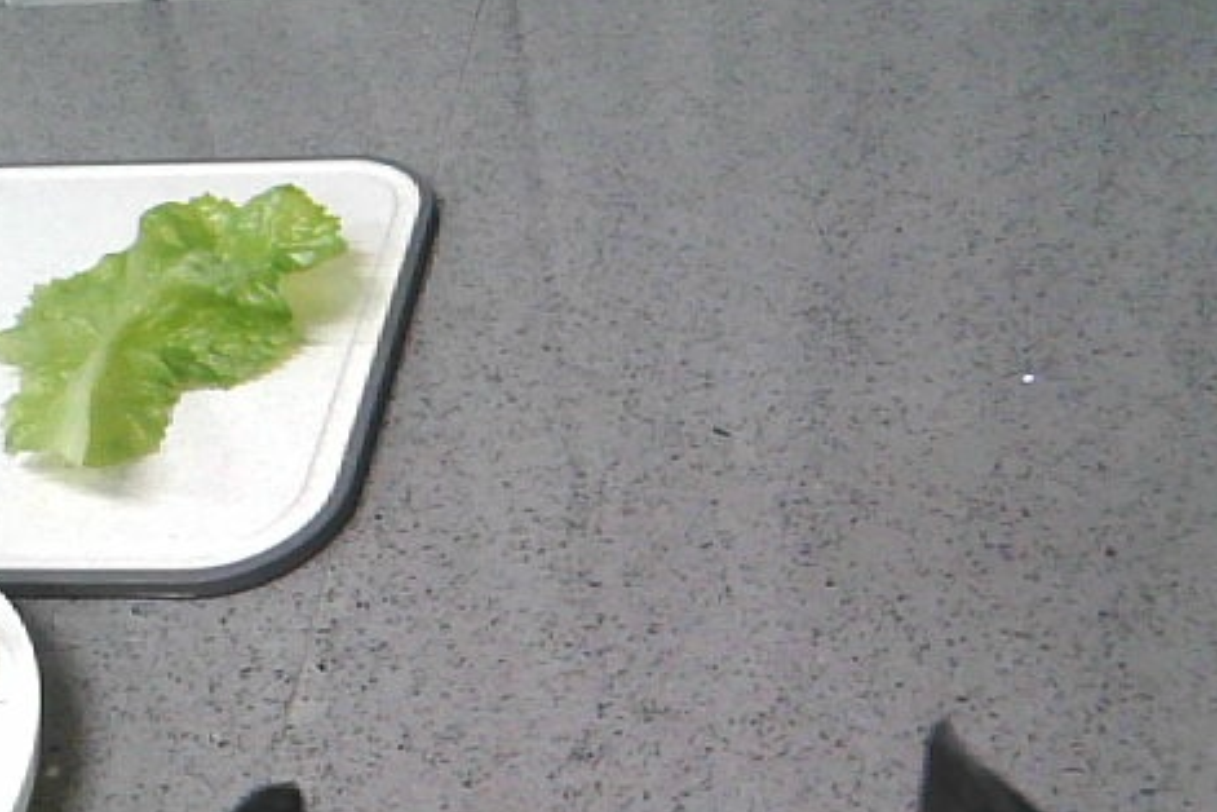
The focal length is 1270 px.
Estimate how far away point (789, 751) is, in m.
0.337
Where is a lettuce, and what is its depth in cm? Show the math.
Position in the image: (179, 314)
Endpoints: (6, 432), (324, 210)
Apparent size = √((324 - 6)² + (432 - 210)²) = 388 px
Physical size ≈ 13.9 cm
Depth = focal length × physical size / apparent size = 1270 × 13.9 / 388 = 45.5 cm
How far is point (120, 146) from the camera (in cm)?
59.1
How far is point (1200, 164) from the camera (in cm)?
51.2
